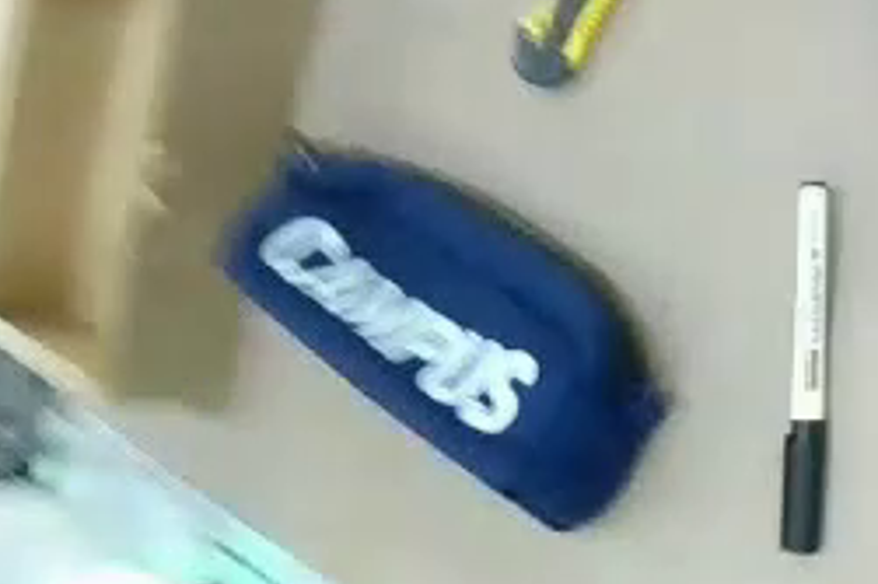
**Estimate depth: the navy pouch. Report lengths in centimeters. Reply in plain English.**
From where the picture was taken, the navy pouch is about 51.8 centimeters away.

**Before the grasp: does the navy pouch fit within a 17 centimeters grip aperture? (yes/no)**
Yes

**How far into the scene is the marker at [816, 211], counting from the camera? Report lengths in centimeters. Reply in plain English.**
Relative to the camera, the marker at [816, 211] sits at a depth of 45.3 centimeters.

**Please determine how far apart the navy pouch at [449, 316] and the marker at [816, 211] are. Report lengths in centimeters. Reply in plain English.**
The distance of the navy pouch at [449, 316] from the marker at [816, 211] is about 15.7 centimeters.

